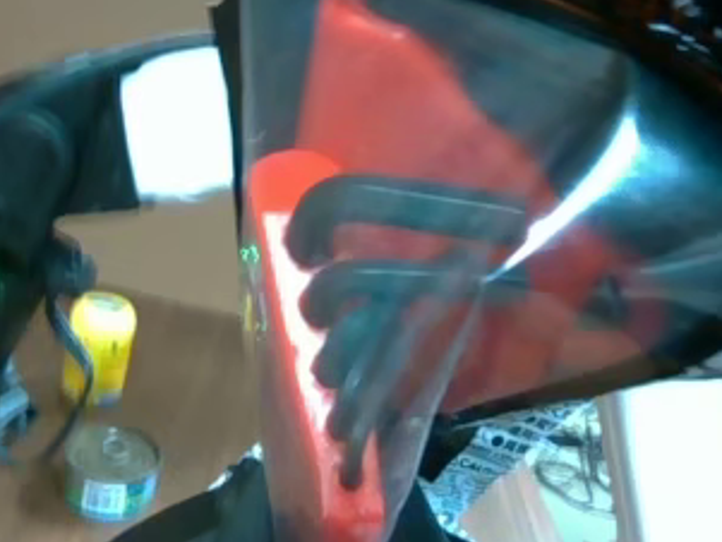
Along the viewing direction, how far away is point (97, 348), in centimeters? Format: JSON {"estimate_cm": 68.4}
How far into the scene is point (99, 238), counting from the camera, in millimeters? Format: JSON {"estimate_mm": 921}
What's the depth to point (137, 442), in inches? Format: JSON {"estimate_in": 24.5}
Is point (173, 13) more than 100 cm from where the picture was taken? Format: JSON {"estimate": false}
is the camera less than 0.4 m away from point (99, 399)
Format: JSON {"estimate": false}
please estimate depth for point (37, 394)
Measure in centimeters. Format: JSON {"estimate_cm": 68.4}
